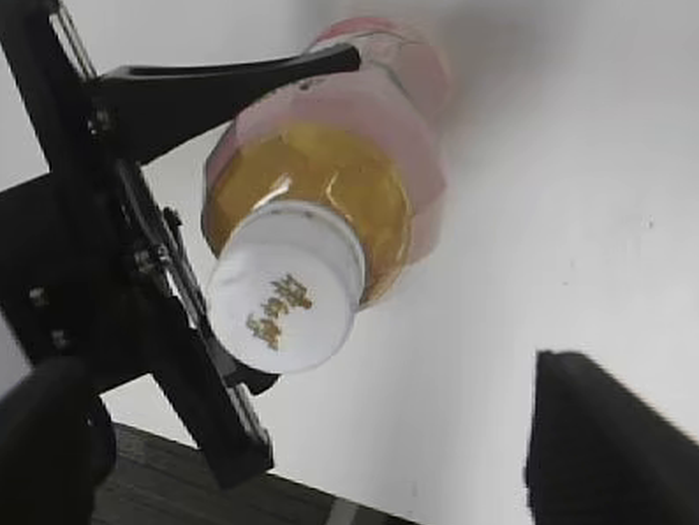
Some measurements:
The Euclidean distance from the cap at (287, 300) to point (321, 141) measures 5 centimetres.
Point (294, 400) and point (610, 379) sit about 35 centimetres from each other.
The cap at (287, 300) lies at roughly 17 centimetres from the camera.
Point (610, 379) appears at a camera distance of 11 centimetres.
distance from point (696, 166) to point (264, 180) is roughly 22 centimetres
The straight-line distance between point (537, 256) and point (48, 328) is 23 centimetres.
